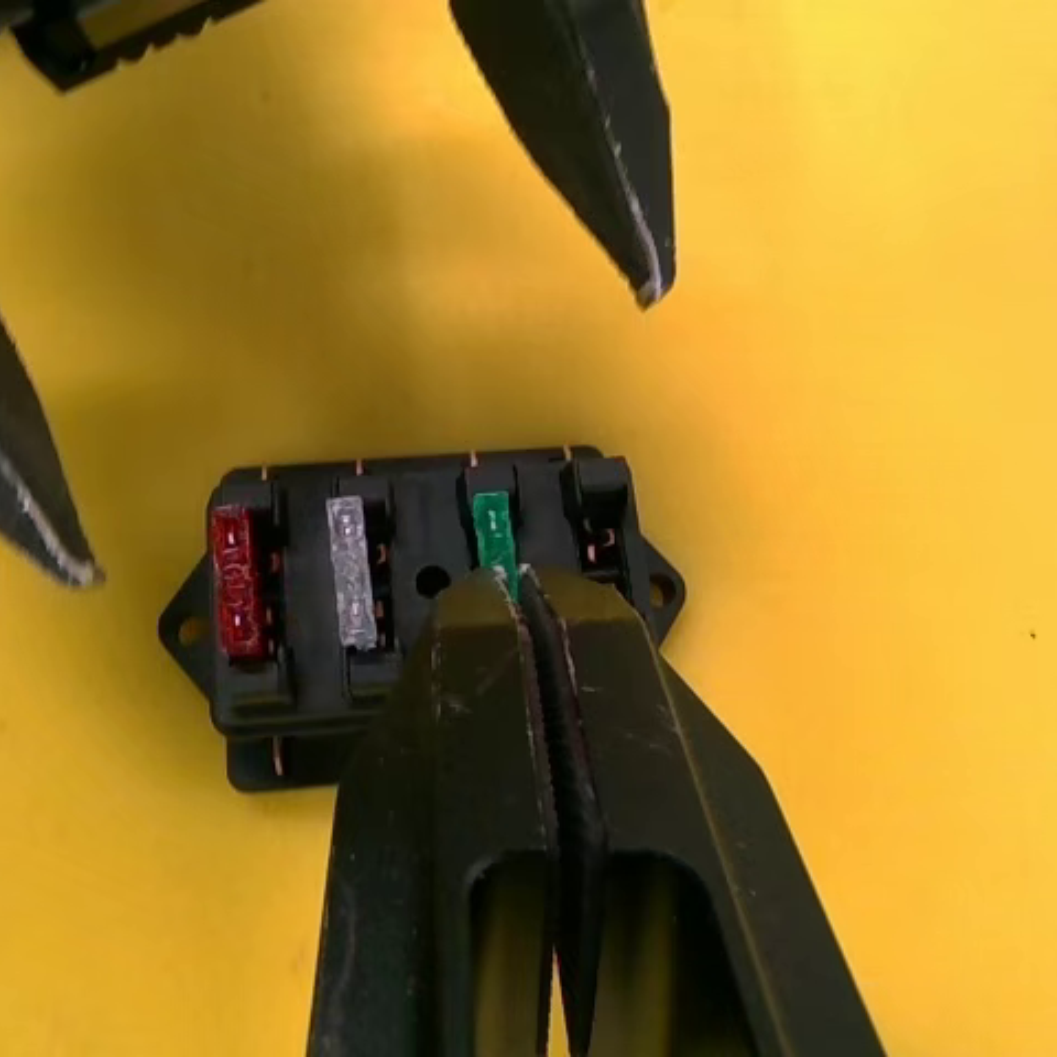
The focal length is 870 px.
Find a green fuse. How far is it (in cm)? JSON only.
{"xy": [489, 505], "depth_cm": 12.6}
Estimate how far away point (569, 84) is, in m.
0.097
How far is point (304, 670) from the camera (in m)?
0.124
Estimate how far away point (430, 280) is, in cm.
15.7
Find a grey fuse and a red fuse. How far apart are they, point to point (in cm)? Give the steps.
Grey fuse: pixel (357, 628), depth ≈ 12.3 cm
Red fuse: pixel (230, 522), depth ≈ 12.3 cm
Offset in the image plane ≈ 2.4 cm
Depth offset = 12.3 − 12.3 = 0.0 cm
Total distance = √(offset in the image plane² + depth offset²) = √(2.4² + 0.0²) = 2.4 cm
